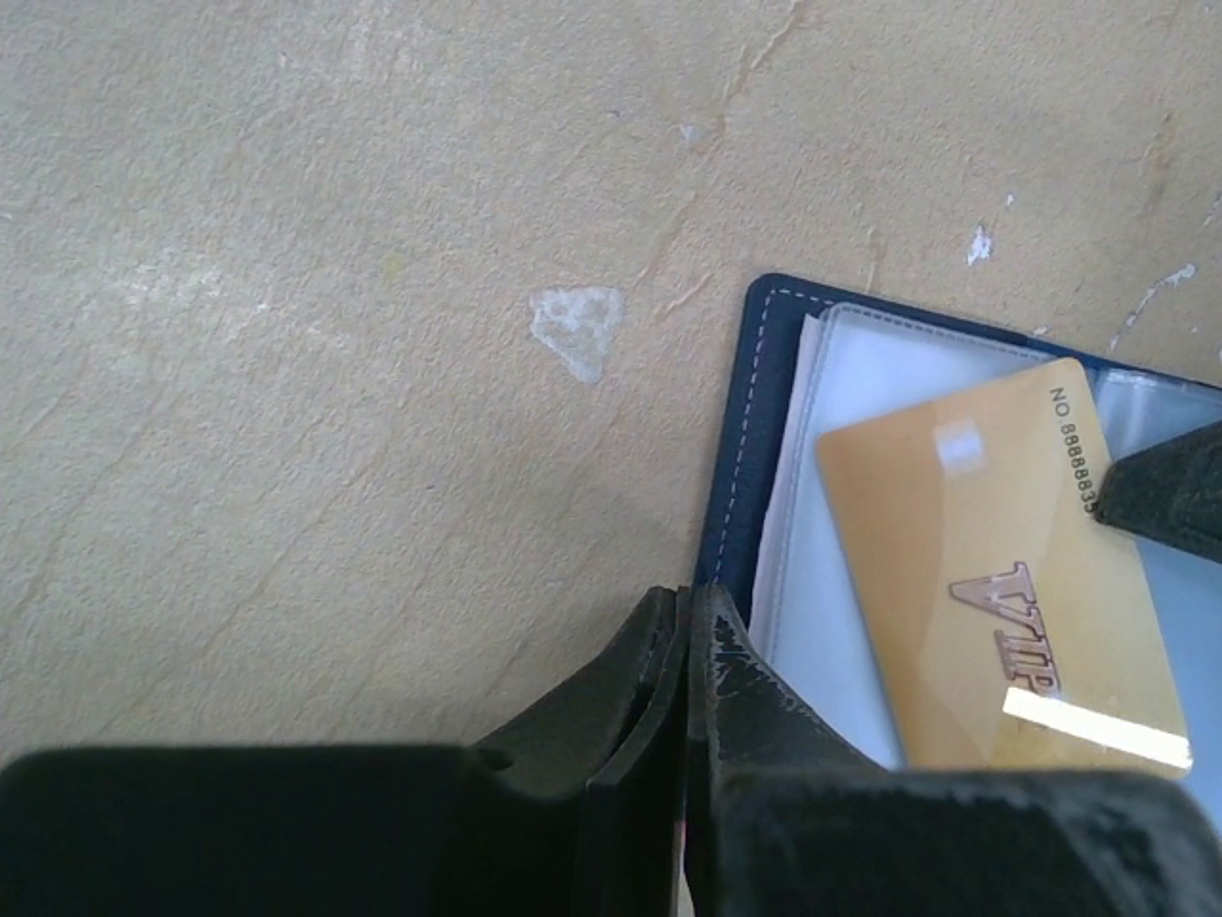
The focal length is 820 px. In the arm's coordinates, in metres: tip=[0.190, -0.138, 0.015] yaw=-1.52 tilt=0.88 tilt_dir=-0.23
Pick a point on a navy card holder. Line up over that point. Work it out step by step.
Navy card holder: at (772, 381)
Where the gripper would land: (682, 600)
Gap right in the image ≈ 0.017 m
Gap up in the image ≈ 0.041 m
Image right, in the arm's axes = (cos(yaw), sin(yaw)) = (cos(-1.52), sin(-1.52)) = (0.051, -0.999)
Image up, in the arm's axes = (-sin(yaw), cos(yaw)) = (0.999, 0.051)
Move = gap right × image right + gap up × image up = 0.017 × (0.051, -0.999) + 0.041 × (0.999, 0.051) = (0.042, -0.015) m
Target = tip + move = (0.190, -0.138) + (0.042, -0.015) = (0.232, -0.153) m
Distance to move = √(0.042² + (-0.015)²) = 0.045 m
Already lined up (within 0.02 m)? 0.045 ≥ 0.02, so no
